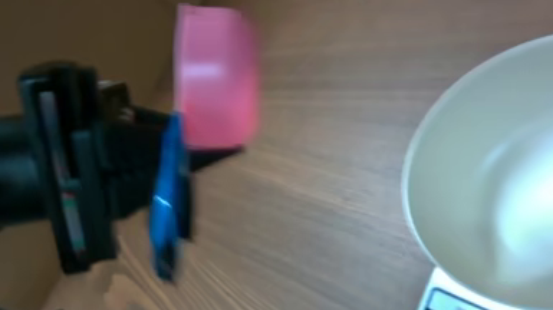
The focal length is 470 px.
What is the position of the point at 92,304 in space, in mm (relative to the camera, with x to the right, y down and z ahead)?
(-304, 248, 735)

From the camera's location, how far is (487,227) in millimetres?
335

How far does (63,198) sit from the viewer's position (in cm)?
21.1

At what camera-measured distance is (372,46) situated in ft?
1.841

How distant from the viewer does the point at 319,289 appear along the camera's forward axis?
45.7cm

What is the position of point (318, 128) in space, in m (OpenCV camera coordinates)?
(0.048, -0.031, 0.561)

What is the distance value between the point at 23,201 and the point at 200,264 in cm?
40.0

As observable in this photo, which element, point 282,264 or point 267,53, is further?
point 267,53

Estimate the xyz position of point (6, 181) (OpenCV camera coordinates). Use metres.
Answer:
(-0.127, 0.012, 0.208)

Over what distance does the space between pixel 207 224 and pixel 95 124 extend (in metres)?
0.426

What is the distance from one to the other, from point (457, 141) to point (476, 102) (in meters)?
0.029

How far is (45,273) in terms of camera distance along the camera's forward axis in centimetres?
85.4

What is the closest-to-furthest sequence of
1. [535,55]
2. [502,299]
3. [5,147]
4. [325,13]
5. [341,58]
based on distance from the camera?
1. [5,147]
2. [502,299]
3. [535,55]
4. [341,58]
5. [325,13]

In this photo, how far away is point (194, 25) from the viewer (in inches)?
8.43

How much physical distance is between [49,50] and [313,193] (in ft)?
1.882

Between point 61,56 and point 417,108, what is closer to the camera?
point 417,108

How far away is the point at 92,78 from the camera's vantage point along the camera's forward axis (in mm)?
241

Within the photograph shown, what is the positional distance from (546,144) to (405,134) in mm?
154

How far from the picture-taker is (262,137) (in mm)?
626

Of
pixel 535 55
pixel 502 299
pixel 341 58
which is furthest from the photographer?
pixel 341 58

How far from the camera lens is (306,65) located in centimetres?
62.9

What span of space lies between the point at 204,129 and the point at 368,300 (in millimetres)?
269

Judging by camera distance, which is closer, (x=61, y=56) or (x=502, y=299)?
(x=502, y=299)
